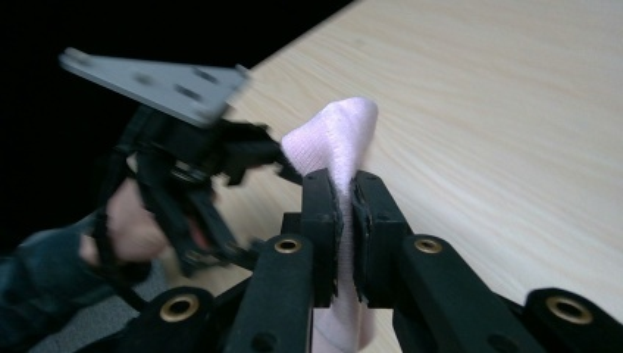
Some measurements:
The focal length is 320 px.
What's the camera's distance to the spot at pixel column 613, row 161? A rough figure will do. ~0.26 m
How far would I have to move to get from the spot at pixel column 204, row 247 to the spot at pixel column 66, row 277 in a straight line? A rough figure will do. ~0.16 m
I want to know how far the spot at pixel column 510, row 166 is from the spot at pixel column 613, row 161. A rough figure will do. ~0.07 m
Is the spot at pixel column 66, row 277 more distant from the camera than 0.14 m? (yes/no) Yes
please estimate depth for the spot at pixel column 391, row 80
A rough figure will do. ~0.41 m
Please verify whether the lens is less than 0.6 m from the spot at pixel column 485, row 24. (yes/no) Yes
